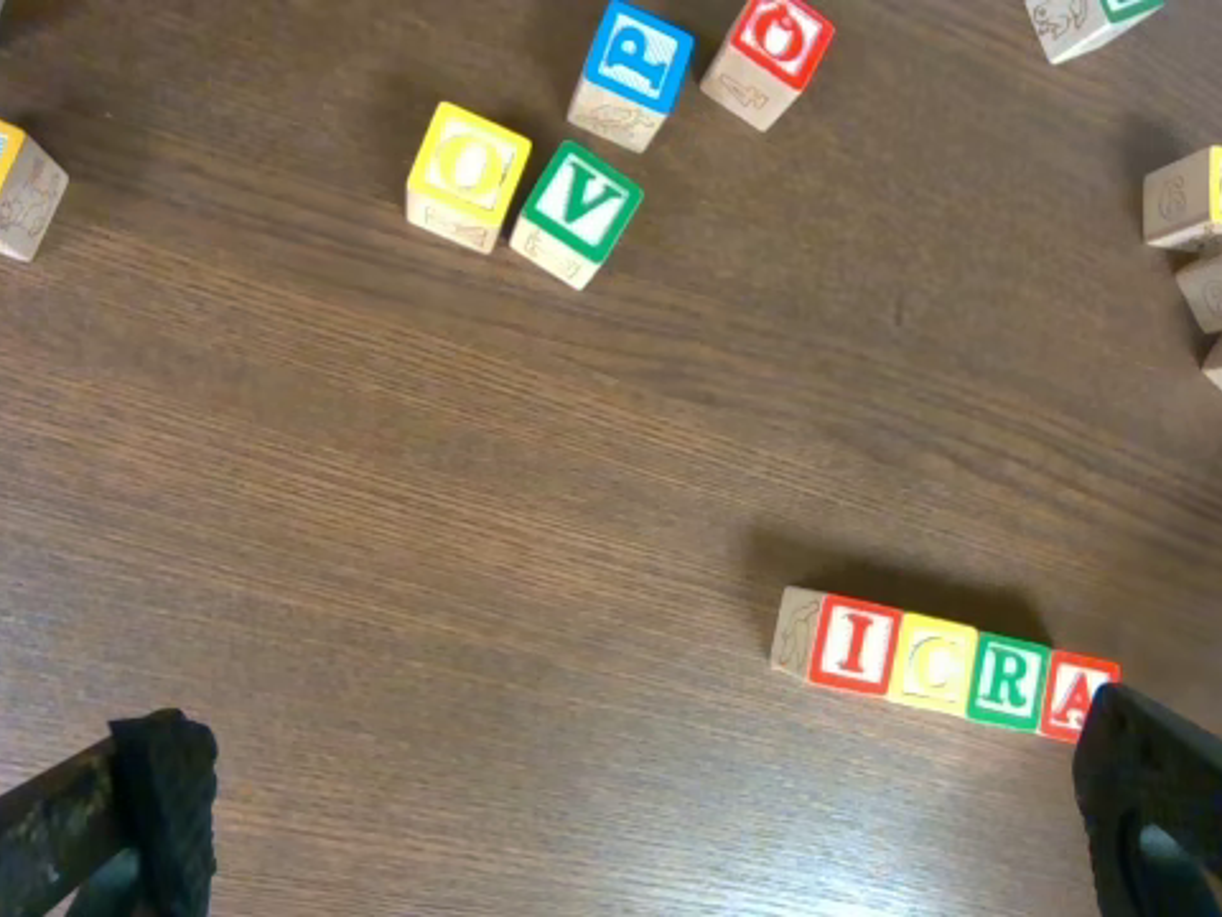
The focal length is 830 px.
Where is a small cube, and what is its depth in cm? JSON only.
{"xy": [1210, 202], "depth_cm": 32.0}
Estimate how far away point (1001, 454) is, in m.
0.324
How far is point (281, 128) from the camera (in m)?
0.266
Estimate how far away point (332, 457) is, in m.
0.264
